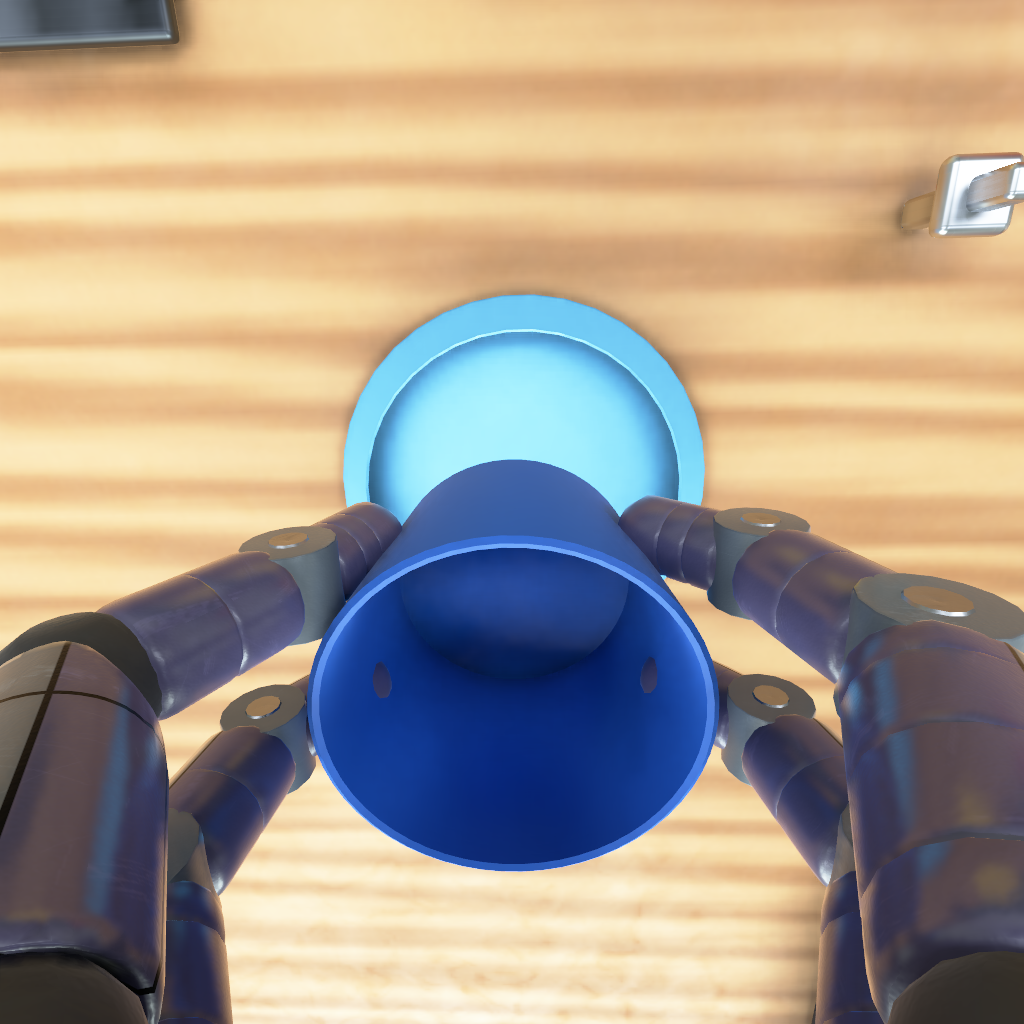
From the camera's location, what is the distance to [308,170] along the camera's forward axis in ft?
0.781

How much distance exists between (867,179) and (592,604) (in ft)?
0.725

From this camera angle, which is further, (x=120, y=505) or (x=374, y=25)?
(x=120, y=505)

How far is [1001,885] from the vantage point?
1.58 inches

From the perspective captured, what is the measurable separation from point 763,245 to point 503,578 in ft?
0.631

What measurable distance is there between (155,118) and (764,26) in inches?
10.01

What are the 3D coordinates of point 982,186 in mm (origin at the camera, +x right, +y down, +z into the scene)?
(168, -116, 196)

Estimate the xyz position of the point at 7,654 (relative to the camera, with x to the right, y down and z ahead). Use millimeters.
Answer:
(-70, 20, 76)

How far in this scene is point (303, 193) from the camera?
0.241m

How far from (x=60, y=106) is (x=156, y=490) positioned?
16.8 cm

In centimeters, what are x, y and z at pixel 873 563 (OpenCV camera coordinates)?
(6.3, 0.9, 9.6)

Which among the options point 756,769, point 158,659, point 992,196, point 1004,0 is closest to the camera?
point 158,659

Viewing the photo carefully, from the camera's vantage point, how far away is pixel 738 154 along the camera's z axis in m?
0.234

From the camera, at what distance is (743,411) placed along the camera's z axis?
0.875 ft

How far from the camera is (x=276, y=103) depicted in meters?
0.231

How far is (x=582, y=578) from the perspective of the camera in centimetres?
17.9

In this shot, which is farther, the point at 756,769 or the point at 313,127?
the point at 313,127

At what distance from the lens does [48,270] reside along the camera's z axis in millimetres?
252

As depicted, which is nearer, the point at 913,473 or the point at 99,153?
the point at 99,153

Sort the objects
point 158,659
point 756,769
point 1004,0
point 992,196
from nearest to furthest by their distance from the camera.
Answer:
point 158,659 < point 756,769 < point 992,196 < point 1004,0

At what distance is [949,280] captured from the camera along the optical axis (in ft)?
0.812

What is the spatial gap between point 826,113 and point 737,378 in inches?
4.33

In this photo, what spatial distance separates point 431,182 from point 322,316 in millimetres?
77
